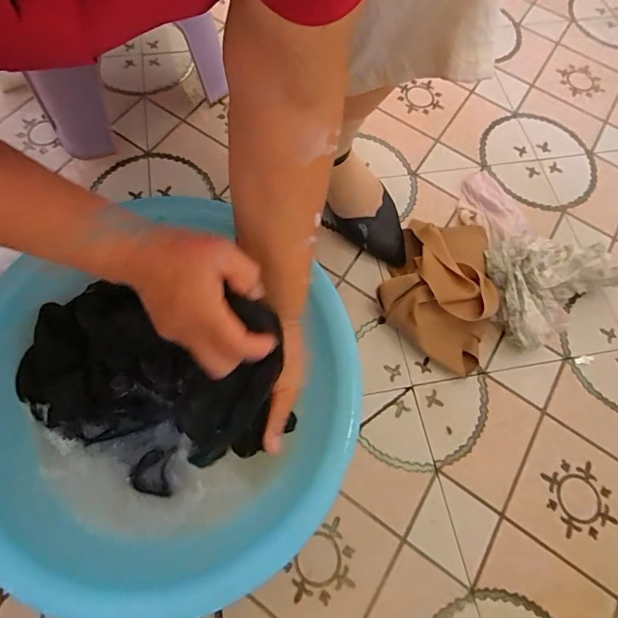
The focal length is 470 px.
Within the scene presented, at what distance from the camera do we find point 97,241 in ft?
1.083

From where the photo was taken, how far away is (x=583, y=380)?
620mm

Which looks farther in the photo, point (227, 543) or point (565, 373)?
point (565, 373)

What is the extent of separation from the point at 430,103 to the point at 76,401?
66.8 cm

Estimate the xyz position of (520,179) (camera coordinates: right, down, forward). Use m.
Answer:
(0.322, -0.202, 0.712)

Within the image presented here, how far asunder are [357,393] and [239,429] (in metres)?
0.122

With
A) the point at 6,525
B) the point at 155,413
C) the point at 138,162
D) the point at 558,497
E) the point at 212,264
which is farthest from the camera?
the point at 138,162

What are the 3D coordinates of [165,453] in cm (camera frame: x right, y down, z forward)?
(-14.9, 14.4, 50.2)

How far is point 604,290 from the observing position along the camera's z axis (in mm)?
653

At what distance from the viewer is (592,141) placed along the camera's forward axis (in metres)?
0.747

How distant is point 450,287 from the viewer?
0.560 meters

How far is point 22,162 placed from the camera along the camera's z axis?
1.028 feet

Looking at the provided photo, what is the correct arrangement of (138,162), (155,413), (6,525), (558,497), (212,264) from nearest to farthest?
(212,264) → (6,525) → (155,413) → (558,497) → (138,162)

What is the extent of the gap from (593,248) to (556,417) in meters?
0.213

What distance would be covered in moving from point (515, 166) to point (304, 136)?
51.6 centimetres

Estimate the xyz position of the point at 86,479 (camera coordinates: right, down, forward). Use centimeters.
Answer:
(-22.3, 16.6, 48.5)

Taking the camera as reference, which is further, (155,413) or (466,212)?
(466,212)

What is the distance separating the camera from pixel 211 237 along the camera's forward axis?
344mm

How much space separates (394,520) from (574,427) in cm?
24.2

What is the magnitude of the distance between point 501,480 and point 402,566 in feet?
0.475

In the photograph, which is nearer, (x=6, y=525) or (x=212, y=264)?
(x=212, y=264)

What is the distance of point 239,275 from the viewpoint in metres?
0.354

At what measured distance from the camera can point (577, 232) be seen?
2.245 ft
